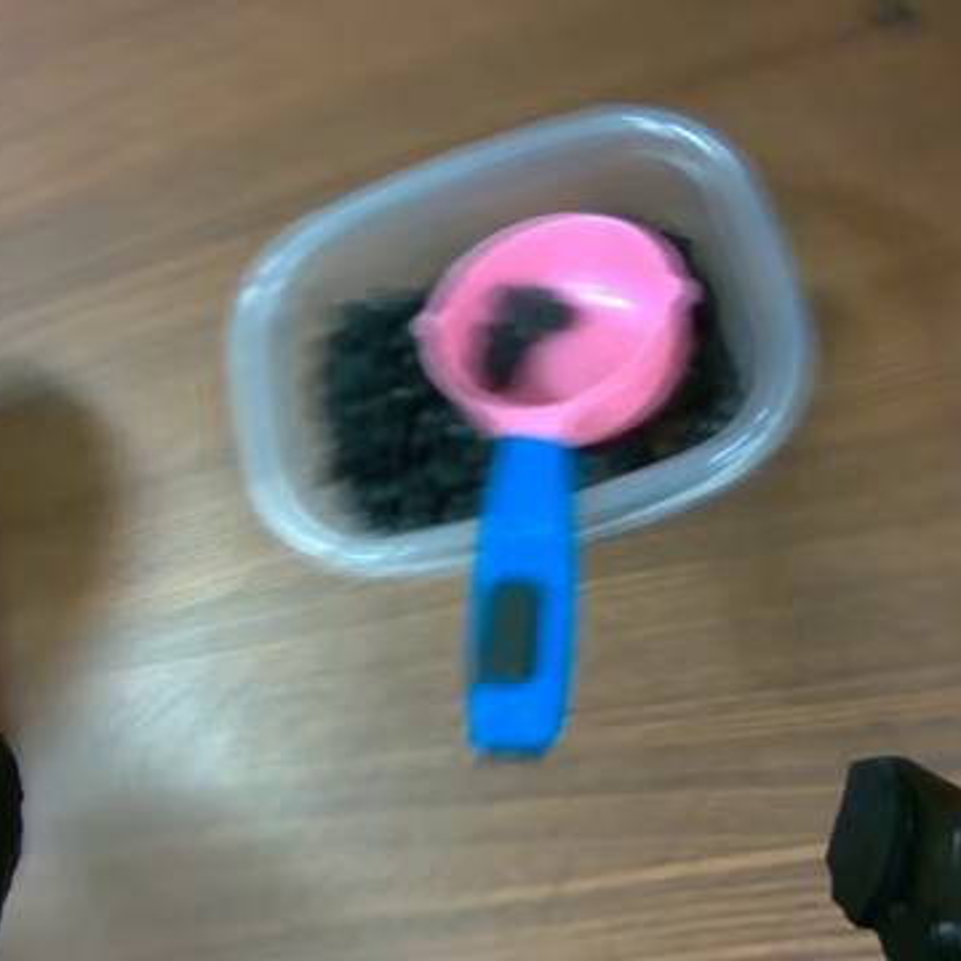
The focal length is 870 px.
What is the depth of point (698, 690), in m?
0.28
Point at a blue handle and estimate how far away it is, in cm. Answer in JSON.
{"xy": [524, 545], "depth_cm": 21.5}
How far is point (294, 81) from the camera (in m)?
0.38
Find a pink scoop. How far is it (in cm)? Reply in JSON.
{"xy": [591, 252], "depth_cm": 27.1}
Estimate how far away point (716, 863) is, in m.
0.27
